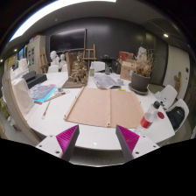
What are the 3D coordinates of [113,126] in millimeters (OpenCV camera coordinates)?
(88, 171, 425)

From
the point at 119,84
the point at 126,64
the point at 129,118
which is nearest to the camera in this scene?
the point at 129,118

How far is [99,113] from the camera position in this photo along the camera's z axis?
51.4 centimetres

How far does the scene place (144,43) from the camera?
78.82 inches

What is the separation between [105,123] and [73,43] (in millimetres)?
2754

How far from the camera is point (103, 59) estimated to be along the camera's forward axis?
2.32 m

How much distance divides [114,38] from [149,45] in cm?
157.0

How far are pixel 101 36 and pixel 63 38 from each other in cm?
137.0

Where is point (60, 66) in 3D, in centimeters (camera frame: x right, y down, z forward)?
(-118.9, -96.7, 206.3)

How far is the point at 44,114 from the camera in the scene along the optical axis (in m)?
0.45

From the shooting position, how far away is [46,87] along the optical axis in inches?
29.45

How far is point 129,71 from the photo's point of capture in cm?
100.5

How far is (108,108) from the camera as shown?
1.779 feet

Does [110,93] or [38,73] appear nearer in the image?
[110,93]

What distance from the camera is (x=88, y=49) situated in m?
2.23

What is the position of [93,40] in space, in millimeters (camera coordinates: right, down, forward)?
(-182, -1958, 2083)

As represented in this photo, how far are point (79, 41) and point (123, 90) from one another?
2411 mm

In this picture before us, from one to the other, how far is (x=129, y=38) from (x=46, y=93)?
302.0 cm

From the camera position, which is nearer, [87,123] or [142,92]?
[87,123]

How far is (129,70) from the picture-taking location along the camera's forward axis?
39.29 inches

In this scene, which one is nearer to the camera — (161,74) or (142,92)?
(142,92)

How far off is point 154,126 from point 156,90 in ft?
10.14

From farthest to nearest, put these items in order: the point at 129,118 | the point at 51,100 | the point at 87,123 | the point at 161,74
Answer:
the point at 161,74 > the point at 51,100 > the point at 129,118 > the point at 87,123
